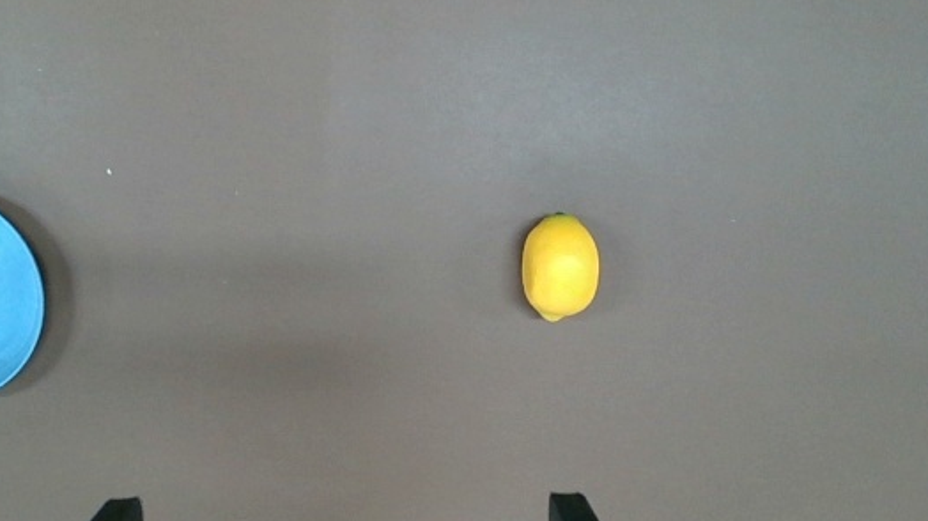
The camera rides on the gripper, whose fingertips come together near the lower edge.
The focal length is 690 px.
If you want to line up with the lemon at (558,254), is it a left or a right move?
Easy: right.

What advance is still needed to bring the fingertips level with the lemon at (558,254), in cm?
The lemon at (558,254): 39.7 cm.

